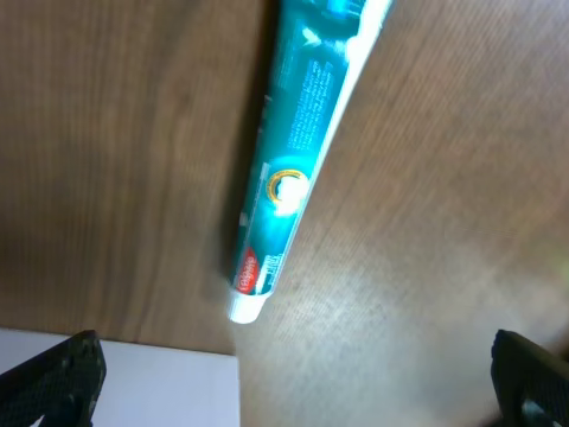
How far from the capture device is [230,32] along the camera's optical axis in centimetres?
12.4

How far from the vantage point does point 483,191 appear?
178 mm

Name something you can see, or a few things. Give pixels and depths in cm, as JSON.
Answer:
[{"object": "toothpaste tube", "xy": [295, 166], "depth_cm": 13.8}]

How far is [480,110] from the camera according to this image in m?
0.15

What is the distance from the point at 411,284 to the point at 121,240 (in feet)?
0.50

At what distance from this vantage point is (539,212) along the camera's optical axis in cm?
19.2

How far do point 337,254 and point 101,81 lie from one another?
0.13 m

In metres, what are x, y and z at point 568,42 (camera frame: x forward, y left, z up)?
(0.140, -0.106, 0.064)

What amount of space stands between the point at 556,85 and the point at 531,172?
0.04m

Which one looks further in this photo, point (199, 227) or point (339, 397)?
point (339, 397)

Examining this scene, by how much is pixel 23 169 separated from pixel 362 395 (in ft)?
0.84

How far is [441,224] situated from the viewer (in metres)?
0.19

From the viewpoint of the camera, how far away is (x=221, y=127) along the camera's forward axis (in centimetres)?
14.4

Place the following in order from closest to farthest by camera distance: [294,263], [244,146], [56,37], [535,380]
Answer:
[535,380] < [56,37] < [244,146] < [294,263]

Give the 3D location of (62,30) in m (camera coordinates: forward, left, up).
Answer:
(0.118, 0.068, 0.056)

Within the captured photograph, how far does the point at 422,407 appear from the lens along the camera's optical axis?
1.011 feet

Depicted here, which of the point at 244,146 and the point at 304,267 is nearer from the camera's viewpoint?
the point at 244,146

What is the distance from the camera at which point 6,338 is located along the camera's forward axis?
192 mm
